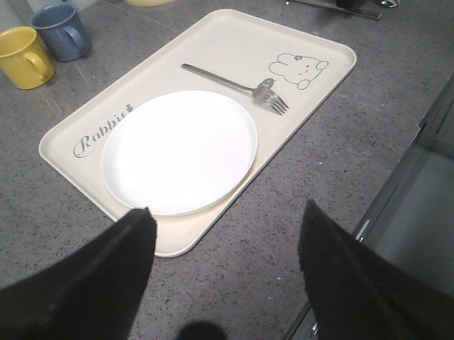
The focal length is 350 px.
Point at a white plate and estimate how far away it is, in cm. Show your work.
Position in the image: (183, 149)
Opposite edges: (102, 172), (256, 134)
Size in the image = sqrt((256 - 102)^2 + (172 - 134)^2) = 159 px
True size ≈ 18.1 cm
Distance = focal length * true size / size in the image = 350 * 18.1 / 159 = 39.8 cm
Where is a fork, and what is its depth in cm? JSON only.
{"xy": [264, 95], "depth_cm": 45.9}
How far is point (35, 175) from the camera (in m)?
0.43
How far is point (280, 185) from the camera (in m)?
0.38
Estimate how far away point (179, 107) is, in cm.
45.9
